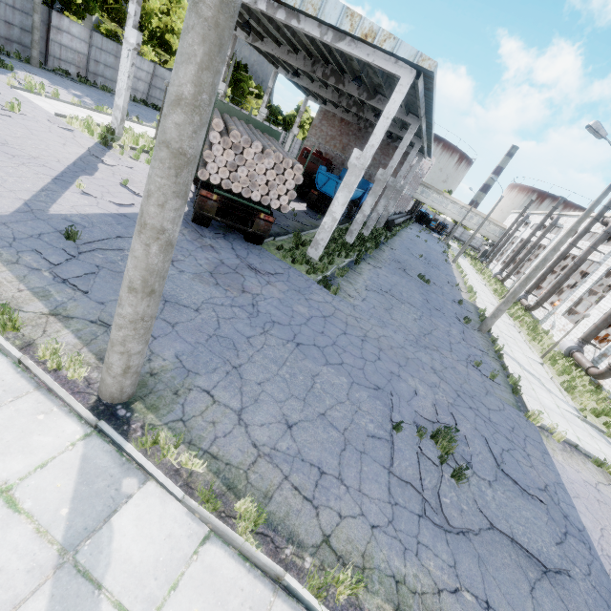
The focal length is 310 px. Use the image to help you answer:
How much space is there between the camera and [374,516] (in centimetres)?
485

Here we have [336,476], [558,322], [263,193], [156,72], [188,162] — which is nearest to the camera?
[188,162]

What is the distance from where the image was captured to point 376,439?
20.7ft

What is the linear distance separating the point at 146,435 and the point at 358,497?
343 cm

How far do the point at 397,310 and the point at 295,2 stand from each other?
12.6 meters

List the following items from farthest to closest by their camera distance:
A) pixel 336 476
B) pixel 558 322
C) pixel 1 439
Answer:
pixel 558 322 → pixel 336 476 → pixel 1 439

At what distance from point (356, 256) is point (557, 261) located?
26.5m

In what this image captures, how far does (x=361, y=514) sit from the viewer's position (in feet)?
15.7

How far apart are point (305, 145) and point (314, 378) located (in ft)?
106

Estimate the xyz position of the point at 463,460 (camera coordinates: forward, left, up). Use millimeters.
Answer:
(6969, -3604, -3539)

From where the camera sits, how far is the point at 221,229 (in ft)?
39.5

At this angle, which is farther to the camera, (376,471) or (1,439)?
(376,471)

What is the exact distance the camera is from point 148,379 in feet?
16.6

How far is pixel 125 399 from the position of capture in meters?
4.54

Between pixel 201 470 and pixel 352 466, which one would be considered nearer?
pixel 201 470

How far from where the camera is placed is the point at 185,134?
9.43 ft

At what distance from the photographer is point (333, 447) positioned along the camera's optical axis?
5.63 m

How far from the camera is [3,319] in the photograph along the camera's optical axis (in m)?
4.49

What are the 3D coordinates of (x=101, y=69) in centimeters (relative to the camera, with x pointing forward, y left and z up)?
(2609, 1741, 2018)

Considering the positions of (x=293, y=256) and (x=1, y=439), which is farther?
(x=293, y=256)

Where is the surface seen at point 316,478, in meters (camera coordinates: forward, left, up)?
(4.94, -0.18, -2.80)

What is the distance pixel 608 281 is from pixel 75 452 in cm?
3615

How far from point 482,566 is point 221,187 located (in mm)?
11504
